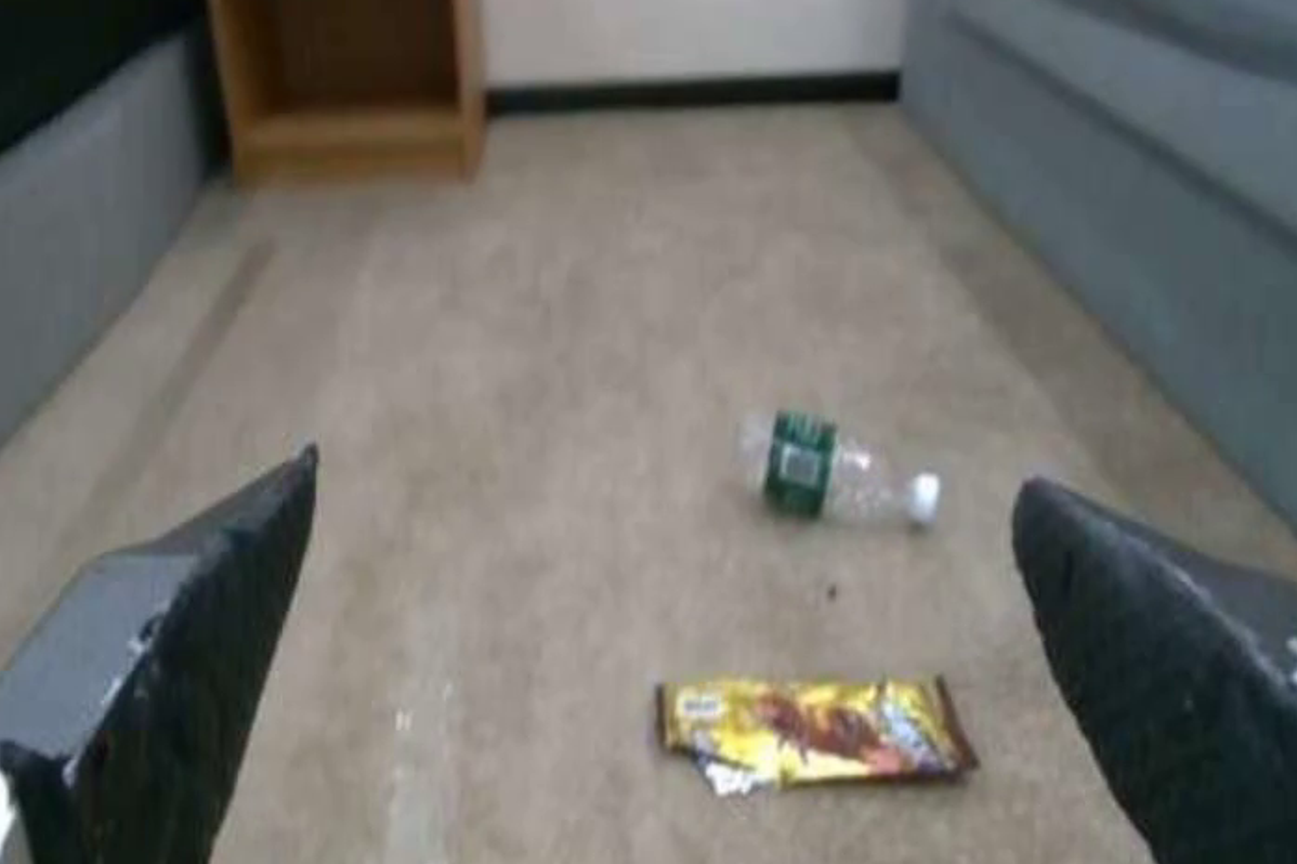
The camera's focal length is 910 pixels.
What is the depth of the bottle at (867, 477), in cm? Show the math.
Actual span ≈ 17.8 cm
Edge pixels: (739, 454), (938, 490)
Apparent span = √((938 - 739)² + (490 - 454)²) = 202 px
Distance from the camera = focal length × actual span / apparent span = 910 × 17.8 / 202 = 80.2 cm
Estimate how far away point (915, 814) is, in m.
0.586
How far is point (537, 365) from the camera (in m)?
1.055
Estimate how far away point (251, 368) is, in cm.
106.4
